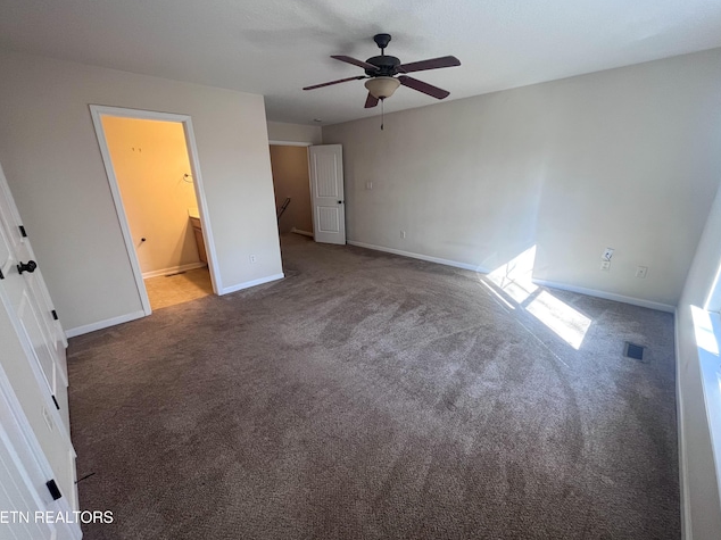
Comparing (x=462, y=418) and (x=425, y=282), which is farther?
(x=425, y=282)

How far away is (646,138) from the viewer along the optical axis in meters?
2.76

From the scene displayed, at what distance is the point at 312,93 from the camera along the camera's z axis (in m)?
3.47

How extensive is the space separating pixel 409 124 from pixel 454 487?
4.50 m

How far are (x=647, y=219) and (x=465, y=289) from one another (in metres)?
1.89

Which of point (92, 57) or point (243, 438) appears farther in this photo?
point (92, 57)

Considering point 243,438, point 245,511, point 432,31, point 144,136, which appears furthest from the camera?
point 144,136

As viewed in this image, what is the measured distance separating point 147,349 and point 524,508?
9.76 feet

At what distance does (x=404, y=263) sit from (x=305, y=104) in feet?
9.00

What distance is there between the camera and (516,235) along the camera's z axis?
3797 mm

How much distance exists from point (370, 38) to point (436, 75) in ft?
3.58

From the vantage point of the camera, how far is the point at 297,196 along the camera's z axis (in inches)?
278

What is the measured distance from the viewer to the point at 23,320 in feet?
4.81

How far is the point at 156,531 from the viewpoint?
4.14 ft

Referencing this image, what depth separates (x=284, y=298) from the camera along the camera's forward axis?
11.8 feet

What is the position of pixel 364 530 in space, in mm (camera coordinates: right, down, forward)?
(18, 1118, 1254)

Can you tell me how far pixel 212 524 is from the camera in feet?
4.22

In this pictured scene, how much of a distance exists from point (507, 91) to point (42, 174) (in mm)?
4747

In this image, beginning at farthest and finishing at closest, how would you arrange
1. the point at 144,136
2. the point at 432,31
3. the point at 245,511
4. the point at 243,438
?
1. the point at 144,136
2. the point at 432,31
3. the point at 243,438
4. the point at 245,511

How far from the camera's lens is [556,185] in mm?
3367

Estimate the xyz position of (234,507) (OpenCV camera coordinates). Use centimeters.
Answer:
(-58, 110, 135)

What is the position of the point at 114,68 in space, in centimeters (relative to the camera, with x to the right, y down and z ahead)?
(-220, -180, 262)

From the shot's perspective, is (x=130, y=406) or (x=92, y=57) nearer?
(x=130, y=406)
